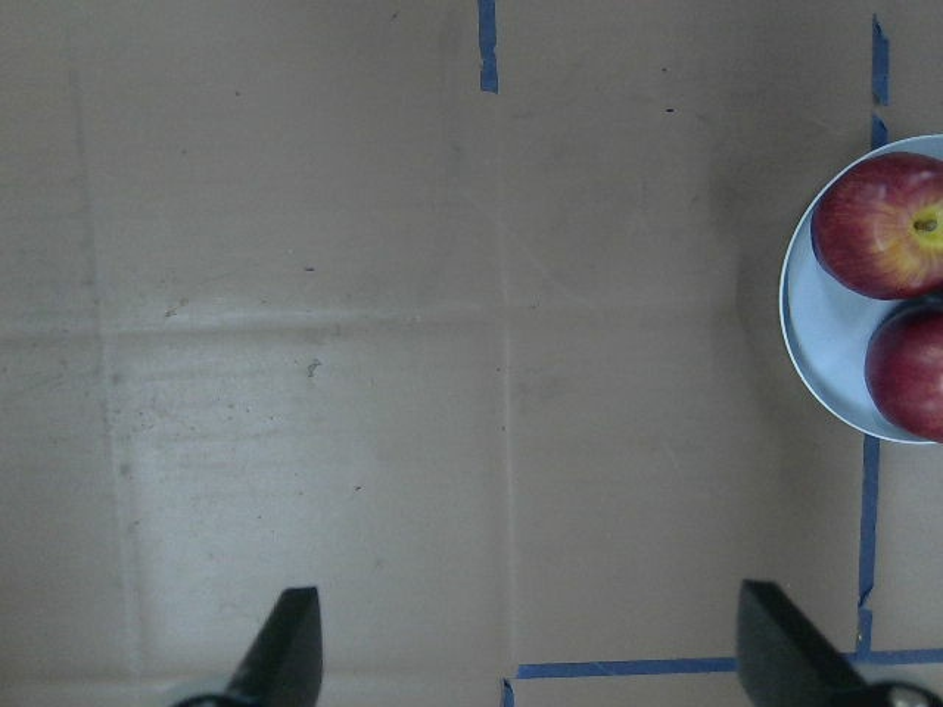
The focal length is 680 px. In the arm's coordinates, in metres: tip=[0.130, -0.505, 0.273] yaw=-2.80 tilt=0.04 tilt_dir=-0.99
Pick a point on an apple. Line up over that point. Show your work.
Apple: pixel (878, 217)
Spot straight below the gripper: (500, 423)
Gap right in the picture ≈ 0.197 m
Gap up in the picture ≈ 0.116 m
Picture right, in the arm's axes = (cos(yaw), sin(yaw)) = (cos(-2.80), sin(-2.80)) = (-0.942, -0.335)
Picture up, in the arm's axes = (-sin(yaw), cos(yaw)) = (0.335, -0.942)
Move = gap right × picture right + gap up × picture up = 0.197 × (-0.942, -0.335) + 0.116 × (0.335, -0.942) = (-0.147, -0.175) m
Goal = tip + move = (0.130, -0.505) + (-0.147, -0.175) = (-0.017, -0.680) m
Distance to move = √((-0.147)² + (-0.175)²) = 0.229 m
Lined up before moving (within 0.02 m)? 0.229 ≥ 0.02, so no
